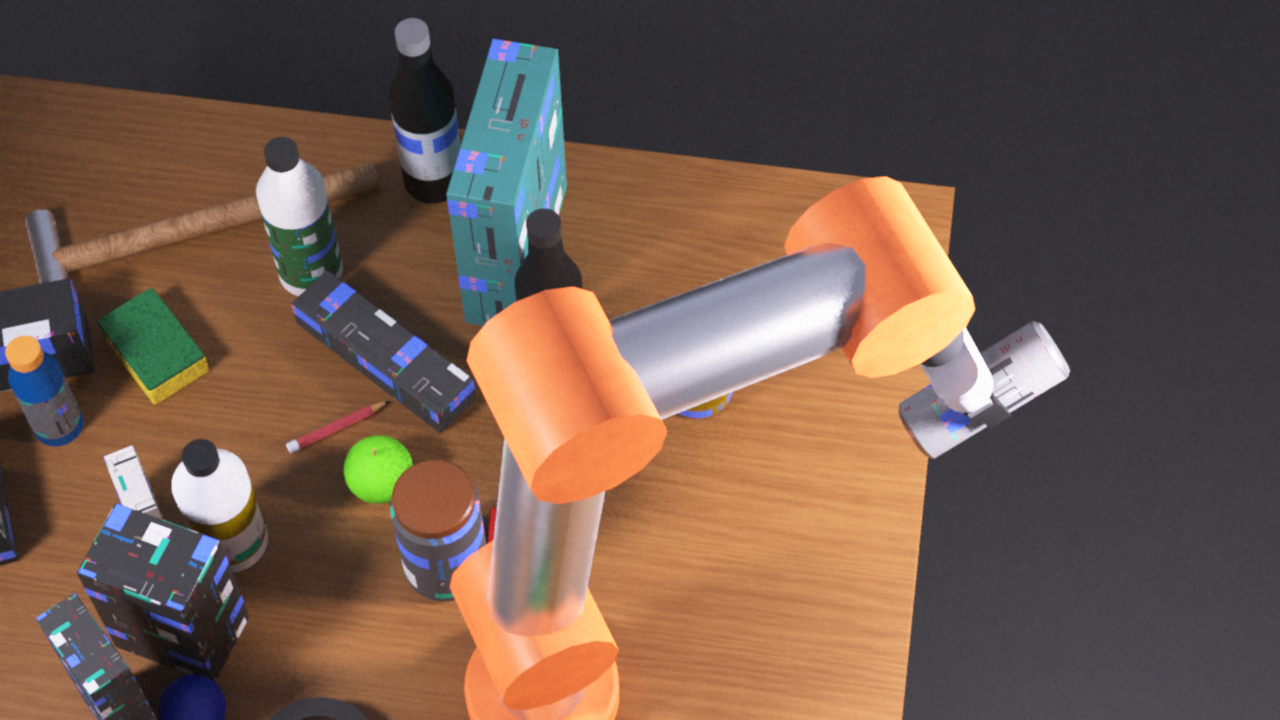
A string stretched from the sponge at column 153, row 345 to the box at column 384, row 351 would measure 0.22m.
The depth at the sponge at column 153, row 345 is 2.12m.
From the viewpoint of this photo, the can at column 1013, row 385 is 1.82m away.
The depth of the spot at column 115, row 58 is 3.15m.
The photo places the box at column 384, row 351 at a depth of 2.11m.
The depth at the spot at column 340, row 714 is 1.95m.
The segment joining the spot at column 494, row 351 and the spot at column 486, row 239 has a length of 0.51m.
